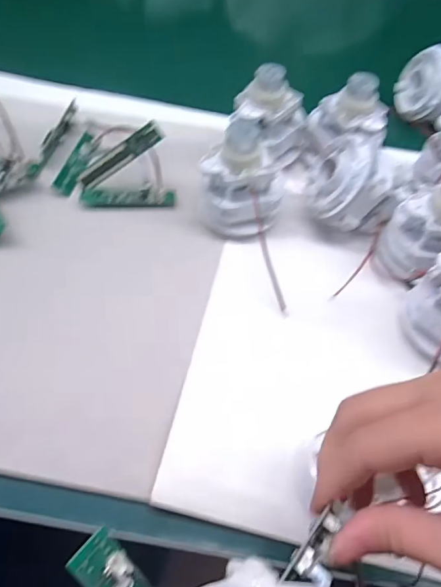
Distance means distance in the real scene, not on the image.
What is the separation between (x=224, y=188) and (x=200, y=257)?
0.193ft

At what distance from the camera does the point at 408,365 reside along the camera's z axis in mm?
314

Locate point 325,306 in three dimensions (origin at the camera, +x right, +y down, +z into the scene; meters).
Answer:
(0.081, 0.010, 0.349)

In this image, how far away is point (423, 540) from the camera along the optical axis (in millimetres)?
152

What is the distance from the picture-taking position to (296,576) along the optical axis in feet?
0.538

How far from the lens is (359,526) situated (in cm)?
16.2

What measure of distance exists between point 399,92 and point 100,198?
0.350m

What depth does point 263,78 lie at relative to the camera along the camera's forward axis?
379 mm

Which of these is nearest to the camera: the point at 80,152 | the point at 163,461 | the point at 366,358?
the point at 163,461

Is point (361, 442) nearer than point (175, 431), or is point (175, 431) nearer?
point (361, 442)

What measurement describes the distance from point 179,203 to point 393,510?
1.007 feet

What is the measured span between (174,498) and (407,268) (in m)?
0.237

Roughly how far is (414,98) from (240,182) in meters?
0.269

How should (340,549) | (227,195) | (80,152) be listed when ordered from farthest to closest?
(80,152)
(227,195)
(340,549)

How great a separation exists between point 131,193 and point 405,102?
1.060 feet

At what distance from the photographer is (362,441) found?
0.162 m

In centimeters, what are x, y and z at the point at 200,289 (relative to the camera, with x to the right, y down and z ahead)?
(-1.6, -0.3, 35.6)

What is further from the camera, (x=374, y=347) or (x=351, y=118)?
(x=351, y=118)

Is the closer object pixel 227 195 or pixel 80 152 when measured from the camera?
pixel 227 195

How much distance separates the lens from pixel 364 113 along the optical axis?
384mm

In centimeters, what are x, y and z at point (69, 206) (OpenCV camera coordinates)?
(-13.4, -7.7, 40.1)

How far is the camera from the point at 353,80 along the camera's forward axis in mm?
377

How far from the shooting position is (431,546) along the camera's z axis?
15.0cm
